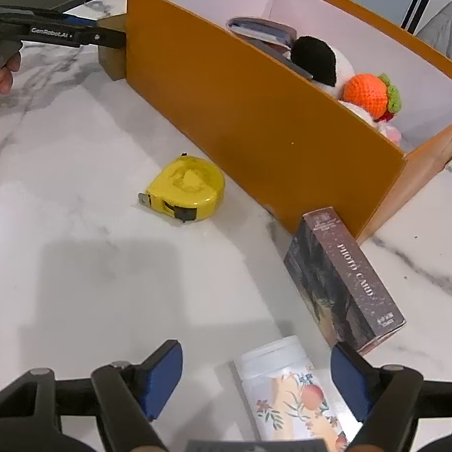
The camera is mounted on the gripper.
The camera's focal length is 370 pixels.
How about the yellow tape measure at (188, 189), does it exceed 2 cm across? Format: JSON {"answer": true}
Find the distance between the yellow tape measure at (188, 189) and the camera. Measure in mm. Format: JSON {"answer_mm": 262}
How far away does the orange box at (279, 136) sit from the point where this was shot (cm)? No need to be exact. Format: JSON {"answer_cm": 23}
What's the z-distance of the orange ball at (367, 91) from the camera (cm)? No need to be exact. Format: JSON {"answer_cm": 28}
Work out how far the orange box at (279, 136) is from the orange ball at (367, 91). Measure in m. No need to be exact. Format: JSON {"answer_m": 0.11}
